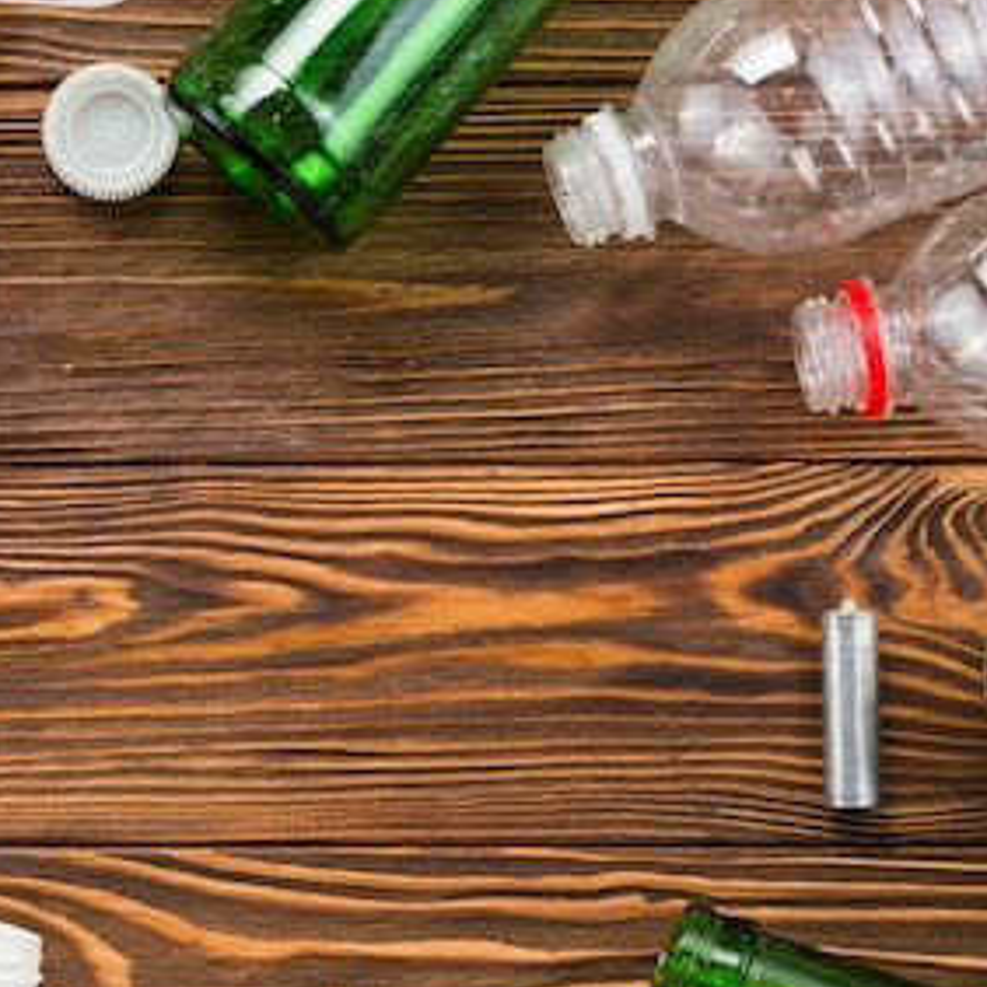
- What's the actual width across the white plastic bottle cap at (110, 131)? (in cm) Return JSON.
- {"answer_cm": 3}
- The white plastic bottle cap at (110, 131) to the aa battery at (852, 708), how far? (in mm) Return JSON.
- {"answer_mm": 227}
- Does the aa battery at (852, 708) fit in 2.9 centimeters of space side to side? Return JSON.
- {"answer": true}
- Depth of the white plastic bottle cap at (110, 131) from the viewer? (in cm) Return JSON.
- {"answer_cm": 71}
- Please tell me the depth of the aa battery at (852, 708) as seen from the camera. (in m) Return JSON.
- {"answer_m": 0.70}
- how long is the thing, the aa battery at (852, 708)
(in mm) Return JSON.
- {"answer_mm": 49}
